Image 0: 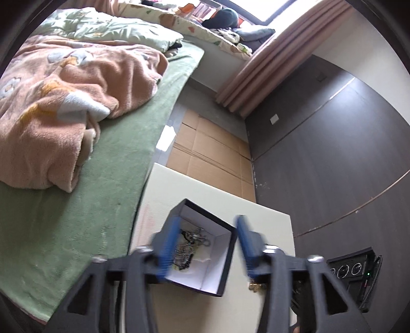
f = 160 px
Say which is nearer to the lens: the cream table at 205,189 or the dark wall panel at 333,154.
Looks like the cream table.
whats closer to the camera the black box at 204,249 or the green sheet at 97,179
Going with the green sheet.
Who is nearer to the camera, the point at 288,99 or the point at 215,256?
Going with the point at 215,256.
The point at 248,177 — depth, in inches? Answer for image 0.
Around 47 inches.
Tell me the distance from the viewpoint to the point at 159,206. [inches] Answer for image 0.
The camera is 10 inches from the point at 159,206.
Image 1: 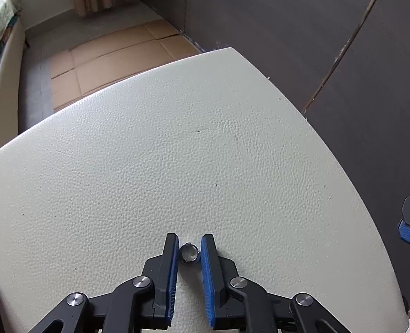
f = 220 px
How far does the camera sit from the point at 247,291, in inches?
Looks like 3 inches.
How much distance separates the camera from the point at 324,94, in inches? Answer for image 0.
About 31 inches from the camera.
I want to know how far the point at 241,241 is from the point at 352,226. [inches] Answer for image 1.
Looks like 4 inches.
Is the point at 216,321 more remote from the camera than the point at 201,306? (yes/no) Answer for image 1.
no
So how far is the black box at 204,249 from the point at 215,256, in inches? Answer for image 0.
They're about 1 inch apart.
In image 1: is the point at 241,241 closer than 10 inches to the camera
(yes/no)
yes
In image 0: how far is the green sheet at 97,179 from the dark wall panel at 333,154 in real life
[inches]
39 inches or so.
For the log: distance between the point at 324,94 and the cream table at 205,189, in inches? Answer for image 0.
Straight line: 46 inches.
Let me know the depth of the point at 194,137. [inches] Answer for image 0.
It's roughly 43 inches from the lens.
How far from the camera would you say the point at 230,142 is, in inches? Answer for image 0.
I'd say 52 inches.
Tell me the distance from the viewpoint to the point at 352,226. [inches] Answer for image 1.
5 inches.
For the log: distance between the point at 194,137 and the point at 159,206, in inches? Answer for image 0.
It's about 36 inches.
